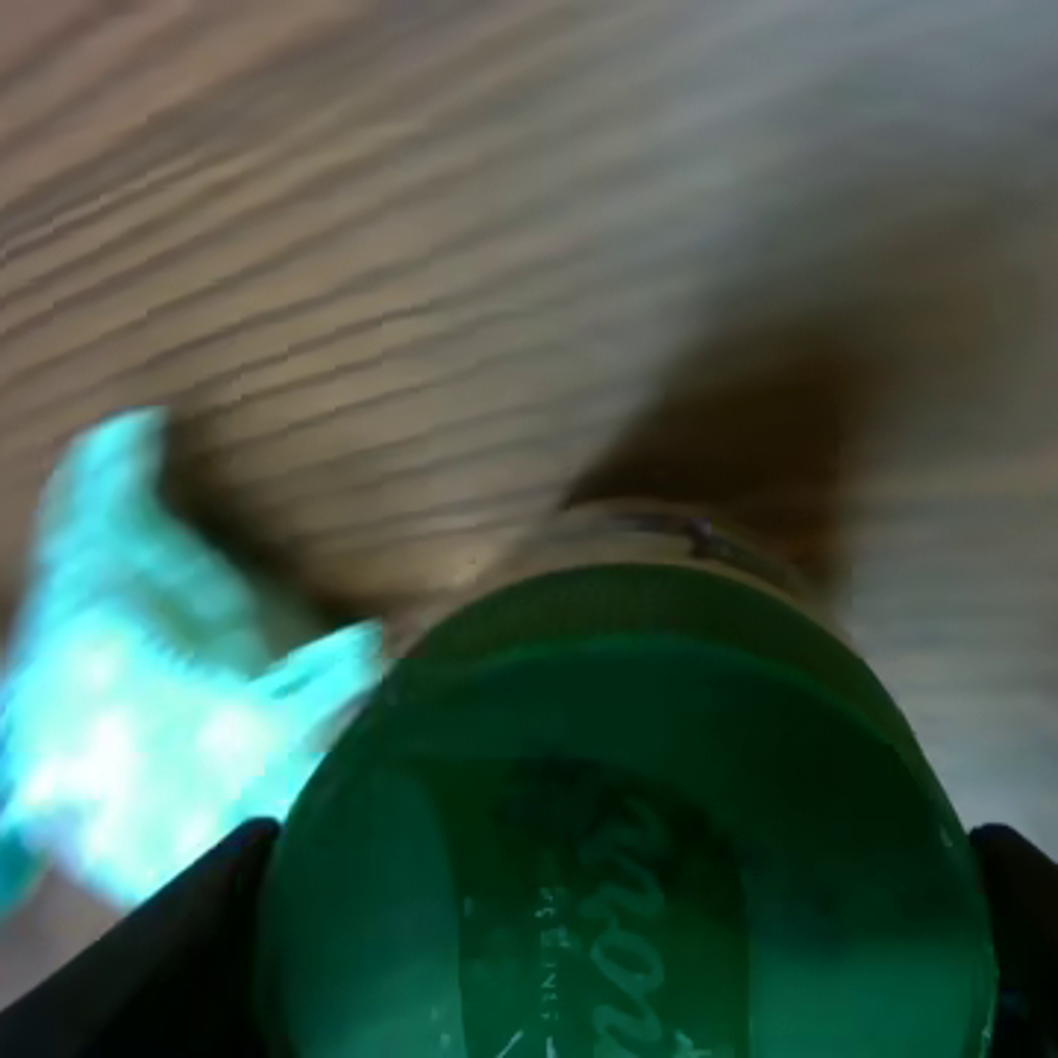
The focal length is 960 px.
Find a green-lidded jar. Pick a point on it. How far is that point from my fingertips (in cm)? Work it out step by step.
Where the fingertips would meet: pixel (653, 875), depth ≈ 9.5 cm
Green-lidded jar: pixel (621, 856), depth ≈ 6.9 cm
Ahead = object depth - fingertip depth = 6.9 - 9.5 = -2.6 cm
Right of the fingertips ≈ -0.2 cm
Down from the fingertips ≈ -1.1 cm
Distance = sqrt(ahead^2 + right^2 + down^2) = sqrt((-2.6)^2 + (-0.2)^2 + (-1.1)^2) = 2.8 cm
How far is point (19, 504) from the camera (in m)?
0.218
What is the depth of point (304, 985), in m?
0.070
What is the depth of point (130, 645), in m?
0.169
